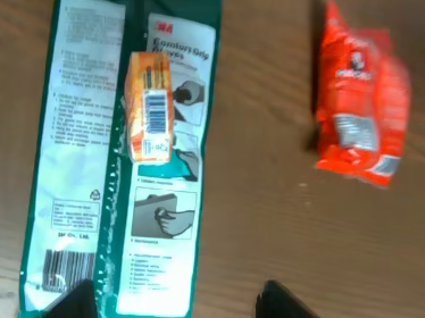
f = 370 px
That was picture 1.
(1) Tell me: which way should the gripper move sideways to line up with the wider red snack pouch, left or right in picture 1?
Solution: right
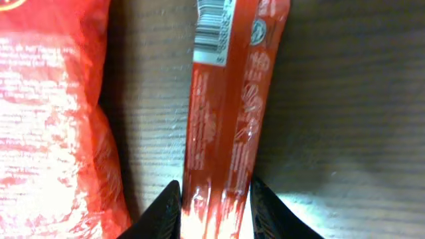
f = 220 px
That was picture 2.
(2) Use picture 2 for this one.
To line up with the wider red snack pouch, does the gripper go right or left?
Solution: left
